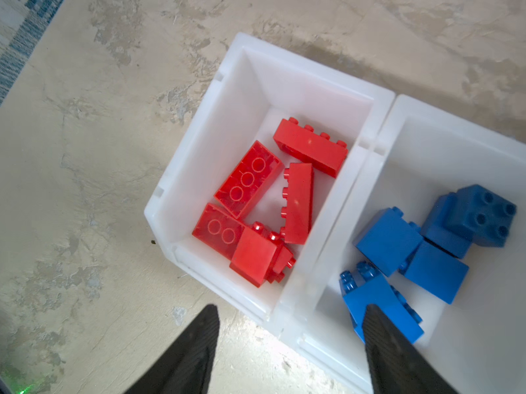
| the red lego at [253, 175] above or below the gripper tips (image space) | Above. |
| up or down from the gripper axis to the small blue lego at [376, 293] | Down. |
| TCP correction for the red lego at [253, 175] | Left by 3.2 centimeters and up by 0.9 centimeters. |
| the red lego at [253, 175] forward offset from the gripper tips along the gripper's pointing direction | 12.9 centimeters. |
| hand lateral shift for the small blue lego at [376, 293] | Right by 6.0 centimeters. |
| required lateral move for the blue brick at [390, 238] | Right. |
